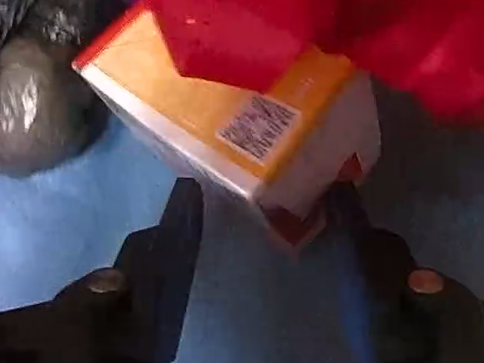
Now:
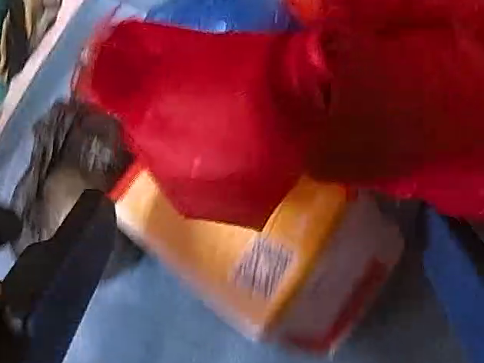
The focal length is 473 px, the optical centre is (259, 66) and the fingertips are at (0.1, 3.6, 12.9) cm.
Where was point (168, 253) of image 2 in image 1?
[148, 113]
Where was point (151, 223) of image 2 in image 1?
[132, 83]
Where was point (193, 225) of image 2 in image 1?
[182, 85]
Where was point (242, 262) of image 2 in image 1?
[236, 121]
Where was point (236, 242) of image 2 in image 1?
[229, 103]
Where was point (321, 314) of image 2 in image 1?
[306, 191]
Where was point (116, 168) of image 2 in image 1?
[80, 40]
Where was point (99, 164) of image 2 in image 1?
[62, 36]
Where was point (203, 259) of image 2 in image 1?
[189, 119]
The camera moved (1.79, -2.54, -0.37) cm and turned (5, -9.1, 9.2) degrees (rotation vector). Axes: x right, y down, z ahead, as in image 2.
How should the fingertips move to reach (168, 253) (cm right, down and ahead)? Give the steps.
In image 1: (148, 113)
Lens distortion: too large to triangulate
Depth by eye ≈ 12.6 cm
Right of the camera ≈ -2.6 cm
Down from the camera ≈ 5.3 cm
From the fingertips = (right, down, depth) − fingertips = (-2.6, 5.3, 12.6) − (0.1, 3.6, 12.9) = (-2.7, 1.7, -0.3) cm
If I closed now, would that point be between the fingertips? maybe
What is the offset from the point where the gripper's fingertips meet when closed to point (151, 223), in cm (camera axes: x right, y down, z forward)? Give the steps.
In image 1: (132, 83)
Lens distortion: too large to triangulate
Depth by eye ≈ 13.3 cm
Right of the camera ≈ -3.2 cm
Down from the camera ≈ 4.7 cm
From the fingertips = (right, down, depth) − fingertips = (-3.2, 4.7, 13.3) − (0.1, 3.6, 12.9) = (-3.3, 1.1, 0.4) cm
If I closed now, would that point be between the fingertips? maybe
